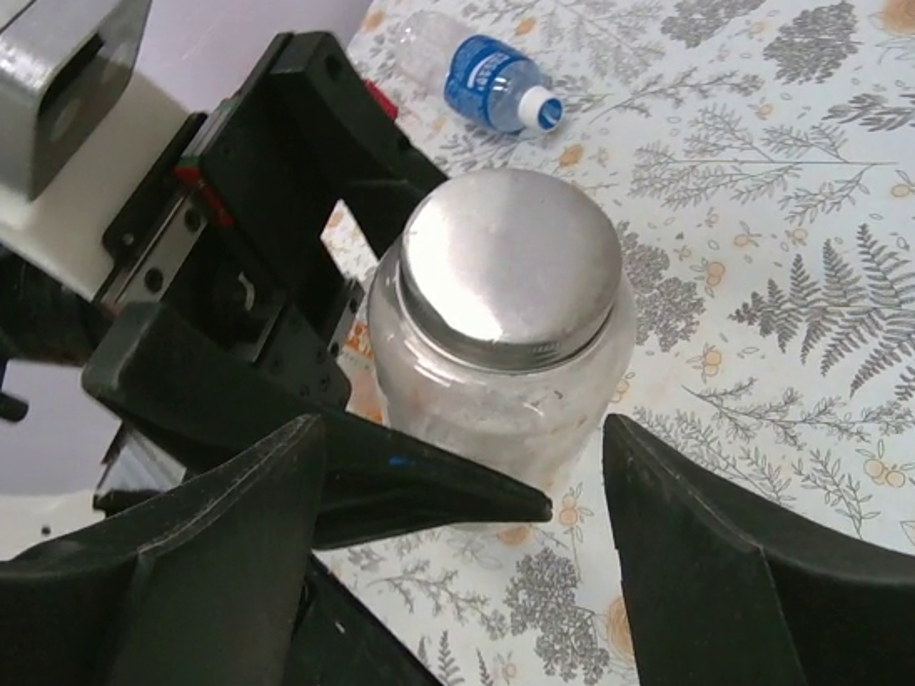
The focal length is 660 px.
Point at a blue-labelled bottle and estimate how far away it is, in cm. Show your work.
Pixel: (488, 80)
Edge pixels: (460, 115), (497, 40)
Size in pixels = √((497 − 460)² + (115 − 40)²) = 84 px
Actual size ≈ 6.6 cm
Distance = focal length × actual size / size in pixels = 660 × 6.6 / 84 = 51.9 cm
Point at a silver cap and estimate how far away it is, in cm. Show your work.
Pixel: (510, 252)
Edge pixels: (399, 269), (621, 269)
Size in pixels = 621 − 399 = 222 px
Actual size ≈ 5.1 cm
Distance = focal length × actual size / size in pixels = 660 × 5.1 / 222 = 15.2 cm
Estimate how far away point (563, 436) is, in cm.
17.0
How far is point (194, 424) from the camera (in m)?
0.141
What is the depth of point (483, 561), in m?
0.448
